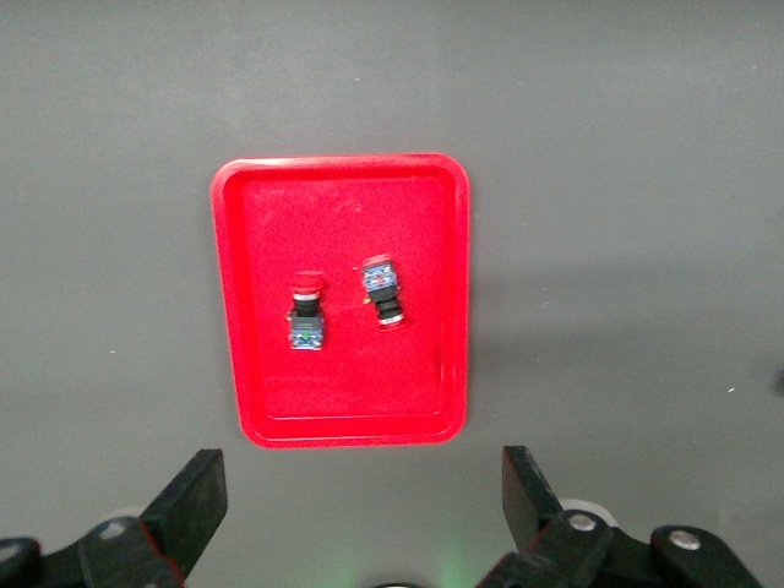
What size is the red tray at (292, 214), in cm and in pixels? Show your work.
Physical size ≈ 32.9 cm
Edge pixels: (339, 157), (347, 445)
Apparent size = sqrt((347 - 339)^2 + (445 - 157)^2) = 288 px
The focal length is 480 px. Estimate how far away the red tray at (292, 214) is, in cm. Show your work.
Distance from the camera = focal length * physical size / apparent size = 480 * 32.9 / 288 = 54.8 cm
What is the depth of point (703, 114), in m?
0.50
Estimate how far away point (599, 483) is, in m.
0.62
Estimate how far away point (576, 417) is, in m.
0.59
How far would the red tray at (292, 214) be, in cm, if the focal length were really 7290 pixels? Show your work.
Distance from the camera = focal length * physical size / apparent size = 7290 * 32.9 / 288 = 832.8 cm
